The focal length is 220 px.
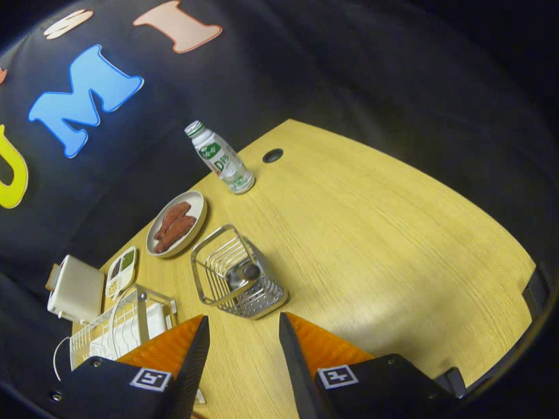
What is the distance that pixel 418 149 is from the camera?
498 mm

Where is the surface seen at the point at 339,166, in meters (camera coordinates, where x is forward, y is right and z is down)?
(0.392, 0.110, -0.090)

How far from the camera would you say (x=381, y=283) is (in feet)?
0.706

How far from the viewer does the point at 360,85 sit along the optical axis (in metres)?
0.508

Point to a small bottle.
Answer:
(220,157)

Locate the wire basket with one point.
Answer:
[238,271]

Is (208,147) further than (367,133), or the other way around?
(367,133)

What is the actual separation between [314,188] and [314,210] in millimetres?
58

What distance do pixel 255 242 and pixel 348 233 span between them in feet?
0.501

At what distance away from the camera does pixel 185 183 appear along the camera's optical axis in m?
0.659

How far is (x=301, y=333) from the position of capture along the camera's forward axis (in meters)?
0.107

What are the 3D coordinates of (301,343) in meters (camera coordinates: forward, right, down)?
(0.096, 0.014, 0.078)

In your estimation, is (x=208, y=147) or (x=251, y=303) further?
(x=208, y=147)

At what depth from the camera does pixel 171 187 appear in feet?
2.122

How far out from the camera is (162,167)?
1.973ft

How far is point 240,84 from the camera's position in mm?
552

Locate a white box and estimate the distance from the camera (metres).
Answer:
(76,289), 0.387 metres

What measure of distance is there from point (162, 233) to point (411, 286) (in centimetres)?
53.6

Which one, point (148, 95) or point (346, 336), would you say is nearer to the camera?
point (346, 336)

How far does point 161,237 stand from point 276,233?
0.327m

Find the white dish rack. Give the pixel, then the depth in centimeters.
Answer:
(119, 326), 34.1 centimeters
